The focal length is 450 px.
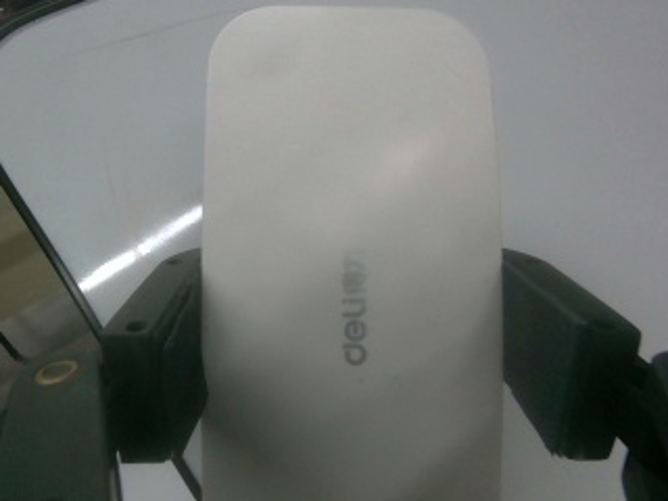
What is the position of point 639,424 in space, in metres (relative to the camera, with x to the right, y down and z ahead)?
(0.044, 0.025, 0.068)

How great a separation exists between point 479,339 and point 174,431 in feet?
0.19

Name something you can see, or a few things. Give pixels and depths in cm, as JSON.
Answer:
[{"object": "white eraser", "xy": [347, 259], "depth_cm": 8.9}]

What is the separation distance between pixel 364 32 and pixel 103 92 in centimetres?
10.0

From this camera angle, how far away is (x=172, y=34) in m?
0.16

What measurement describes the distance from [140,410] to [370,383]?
0.137 feet

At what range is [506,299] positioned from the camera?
92mm

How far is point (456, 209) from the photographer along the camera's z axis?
0.09m

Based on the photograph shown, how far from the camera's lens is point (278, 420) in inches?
3.46

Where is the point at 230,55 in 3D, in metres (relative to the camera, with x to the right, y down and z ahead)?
(-0.022, -0.041, 0.094)

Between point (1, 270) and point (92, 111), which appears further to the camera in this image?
point (1, 270)

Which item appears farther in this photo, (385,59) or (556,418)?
(385,59)

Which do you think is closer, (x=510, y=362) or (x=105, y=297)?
(x=510, y=362)

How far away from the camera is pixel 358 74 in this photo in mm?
95

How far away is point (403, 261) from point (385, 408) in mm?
29

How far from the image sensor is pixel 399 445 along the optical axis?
0.09 metres

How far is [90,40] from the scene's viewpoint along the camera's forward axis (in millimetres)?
150

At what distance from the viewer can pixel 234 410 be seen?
0.09m
